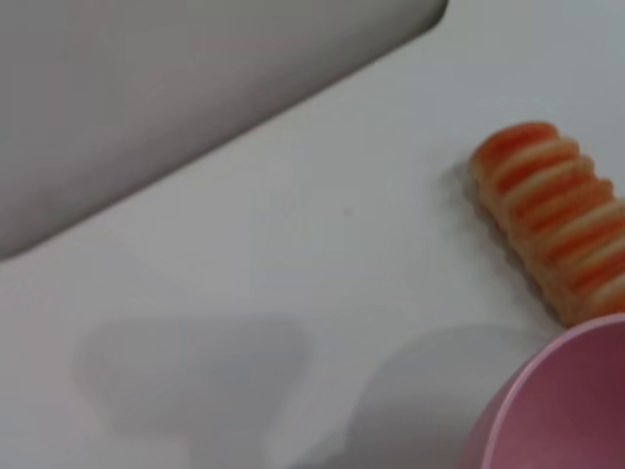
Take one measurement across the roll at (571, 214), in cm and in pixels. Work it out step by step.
Physical size: about 5.7 cm
Edges: (515, 252), (612, 187)
Apparent size = sqrt((612 - 515)^2 + (252 - 187)^2) = 117 px
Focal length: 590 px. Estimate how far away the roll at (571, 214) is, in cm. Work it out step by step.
Depth = focal length * physical size / apparent size = 590 * 5.7 / 117 = 28.7 cm
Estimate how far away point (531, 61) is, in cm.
39.3
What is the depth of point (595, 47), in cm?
40.3
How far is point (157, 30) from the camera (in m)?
0.288
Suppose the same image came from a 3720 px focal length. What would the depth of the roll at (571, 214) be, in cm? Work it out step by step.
Depth = focal length * physical size / apparent size = 3720 * 5.7 / 117 = 181.2 cm
